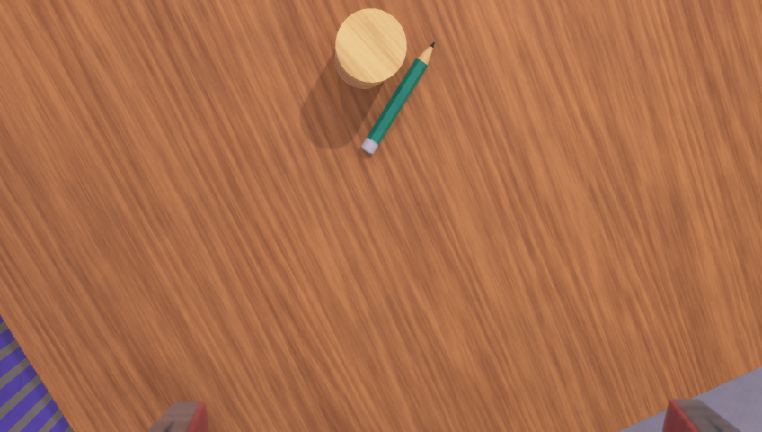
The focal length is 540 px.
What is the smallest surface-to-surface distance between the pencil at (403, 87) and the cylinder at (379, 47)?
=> around 1.0 cm
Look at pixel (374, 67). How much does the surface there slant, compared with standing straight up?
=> around 90°
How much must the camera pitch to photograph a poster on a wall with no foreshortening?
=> around 78°
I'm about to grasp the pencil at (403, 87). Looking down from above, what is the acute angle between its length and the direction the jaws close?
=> around 58°
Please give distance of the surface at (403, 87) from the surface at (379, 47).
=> around 7.2 cm
